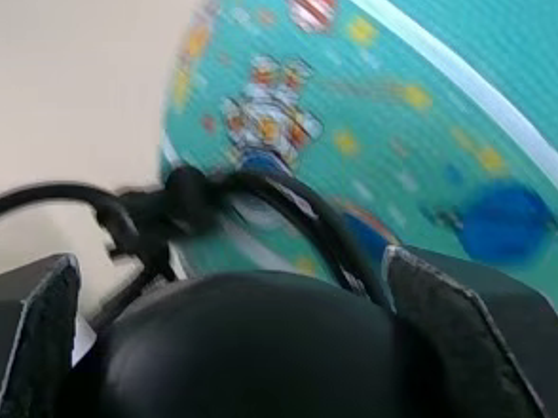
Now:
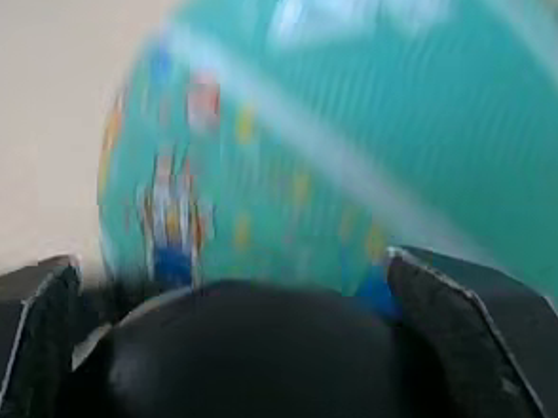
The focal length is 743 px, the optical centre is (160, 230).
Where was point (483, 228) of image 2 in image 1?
out of view
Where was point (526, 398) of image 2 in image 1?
on the gripper
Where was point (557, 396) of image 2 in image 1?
on the gripper
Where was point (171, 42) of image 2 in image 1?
out of view
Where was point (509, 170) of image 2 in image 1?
out of view
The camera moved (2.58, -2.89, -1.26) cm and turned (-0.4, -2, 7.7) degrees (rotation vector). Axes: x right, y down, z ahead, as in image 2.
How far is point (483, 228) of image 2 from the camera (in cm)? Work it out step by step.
Match in image 1: out of view, so can't triangulate
Depth by eye ≈ 17.7 cm
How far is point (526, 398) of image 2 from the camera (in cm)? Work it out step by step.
Match in image 1: it moves with the camera, so can't triangulate
Depth by eye ≈ 6.2 cm
